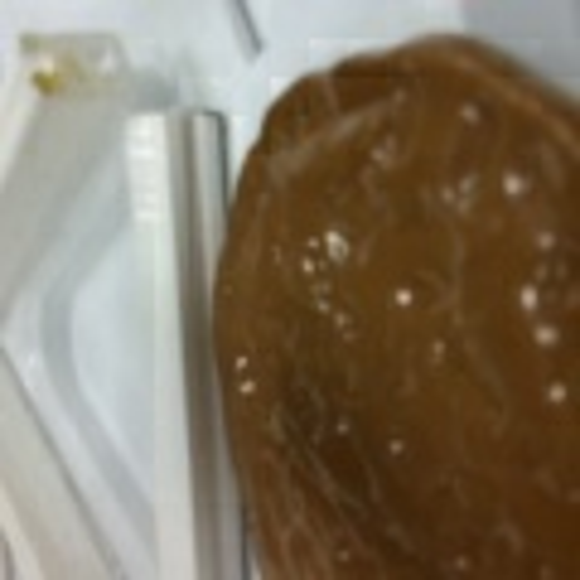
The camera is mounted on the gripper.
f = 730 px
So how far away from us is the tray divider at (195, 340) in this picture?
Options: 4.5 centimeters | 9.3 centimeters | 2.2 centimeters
9.3 centimeters
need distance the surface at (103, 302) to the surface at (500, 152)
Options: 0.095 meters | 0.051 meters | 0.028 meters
0.095 meters
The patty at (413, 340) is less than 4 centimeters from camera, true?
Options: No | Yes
No
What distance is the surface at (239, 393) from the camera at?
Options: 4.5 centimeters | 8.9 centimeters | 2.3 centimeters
8.9 centimeters
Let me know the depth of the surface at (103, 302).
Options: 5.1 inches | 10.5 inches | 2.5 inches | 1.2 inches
5.1 inches
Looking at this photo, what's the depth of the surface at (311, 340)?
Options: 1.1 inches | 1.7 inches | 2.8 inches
2.8 inches
